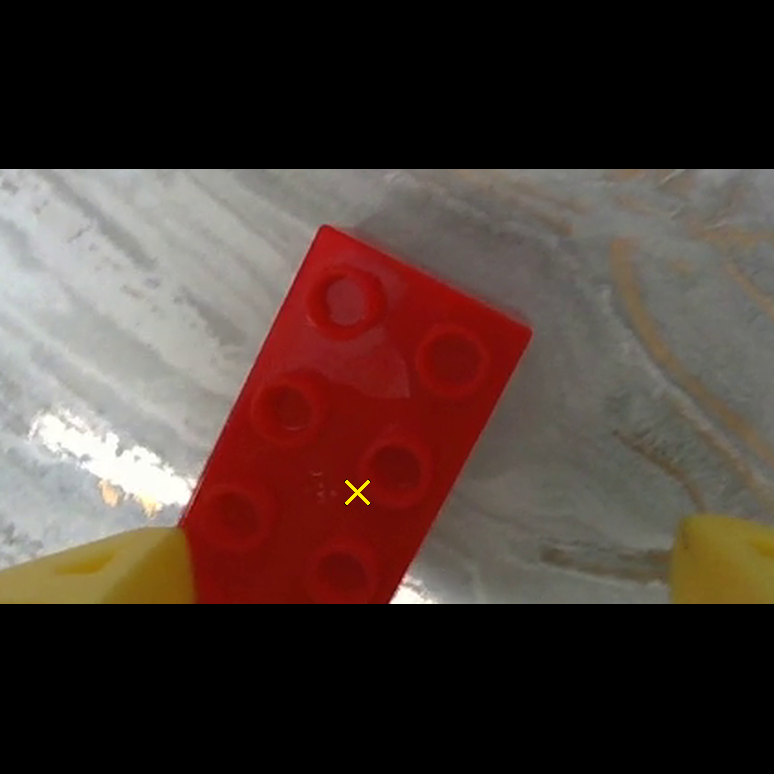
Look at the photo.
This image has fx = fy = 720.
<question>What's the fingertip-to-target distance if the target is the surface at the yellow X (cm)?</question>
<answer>1.3 cm.</answer>
